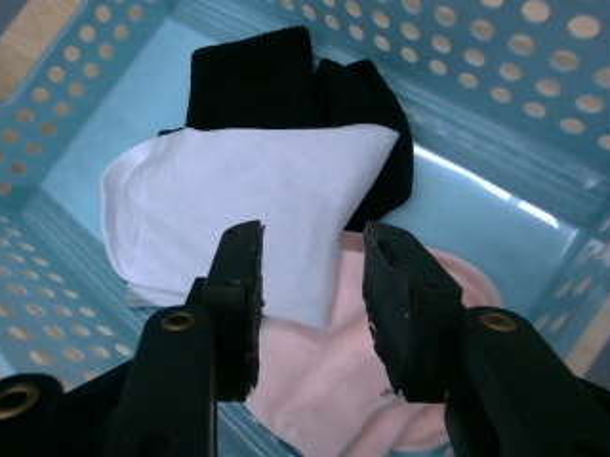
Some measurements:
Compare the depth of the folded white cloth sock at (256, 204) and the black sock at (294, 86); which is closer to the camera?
Looks like the folded white cloth sock.

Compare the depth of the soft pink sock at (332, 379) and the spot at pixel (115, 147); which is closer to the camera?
Looks like the soft pink sock at (332, 379).

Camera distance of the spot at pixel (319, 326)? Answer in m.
The spot at pixel (319, 326) sits about 0.174 meters away.

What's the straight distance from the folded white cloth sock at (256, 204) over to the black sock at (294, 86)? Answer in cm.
Around 6.9 centimeters.

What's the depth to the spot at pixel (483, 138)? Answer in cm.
I'd say 19.8 centimeters.

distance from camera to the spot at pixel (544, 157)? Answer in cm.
It's roughly 18.9 centimeters from the lens.

